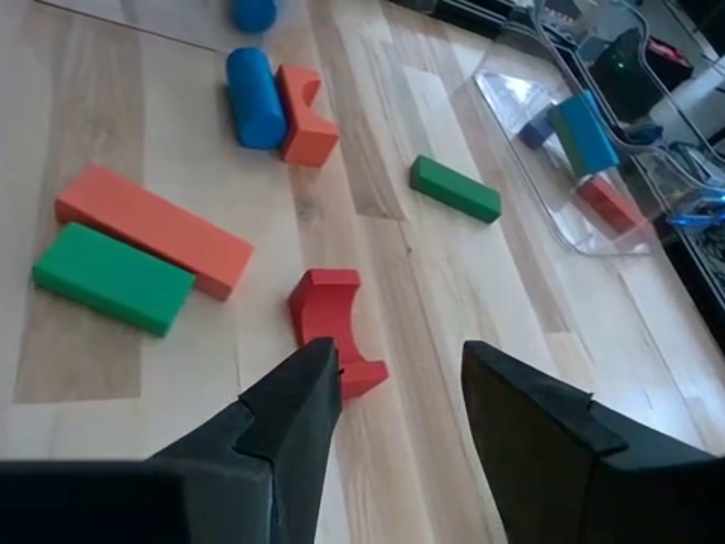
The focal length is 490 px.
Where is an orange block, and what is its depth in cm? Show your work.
Position in the image: (103, 201)
Endpoints: (67, 187), (241, 272)
Apparent span = √((241 - 67)² + (272 - 187)²) = 194 px
True span ≈ 8.8 cm
Depth = focal length · true span / apparent span = 490 · 8.8 / 194 = 22.2 cm
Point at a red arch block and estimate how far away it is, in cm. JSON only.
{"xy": [322, 296], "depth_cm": 25.0}
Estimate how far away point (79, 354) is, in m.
0.206
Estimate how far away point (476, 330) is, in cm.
31.8
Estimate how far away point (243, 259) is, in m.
0.250
